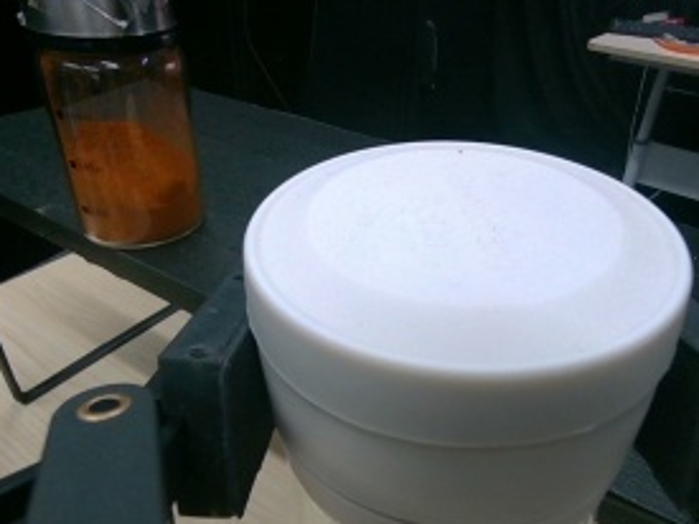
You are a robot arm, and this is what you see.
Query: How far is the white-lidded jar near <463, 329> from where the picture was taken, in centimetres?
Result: about 5.9 centimetres
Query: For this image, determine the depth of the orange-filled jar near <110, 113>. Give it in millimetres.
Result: about 224 millimetres
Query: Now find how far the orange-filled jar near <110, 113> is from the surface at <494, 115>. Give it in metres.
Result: about 2.089 metres
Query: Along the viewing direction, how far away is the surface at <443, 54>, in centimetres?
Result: about 182.6 centimetres
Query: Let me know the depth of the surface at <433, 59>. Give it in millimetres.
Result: about 1746 millimetres
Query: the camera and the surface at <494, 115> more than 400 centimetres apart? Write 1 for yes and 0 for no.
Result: 0
